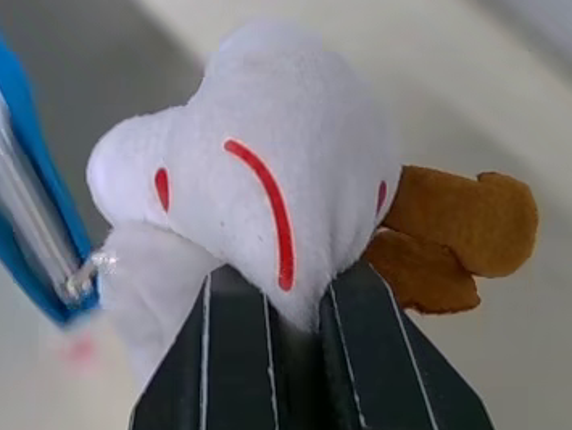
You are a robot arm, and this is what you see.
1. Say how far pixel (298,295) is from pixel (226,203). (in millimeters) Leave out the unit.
16
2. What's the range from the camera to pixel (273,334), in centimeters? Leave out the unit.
7.1
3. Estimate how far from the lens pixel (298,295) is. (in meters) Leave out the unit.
0.077
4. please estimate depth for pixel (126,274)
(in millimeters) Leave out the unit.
105
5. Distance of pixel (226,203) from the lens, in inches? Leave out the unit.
3.3
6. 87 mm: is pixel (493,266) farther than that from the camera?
Yep
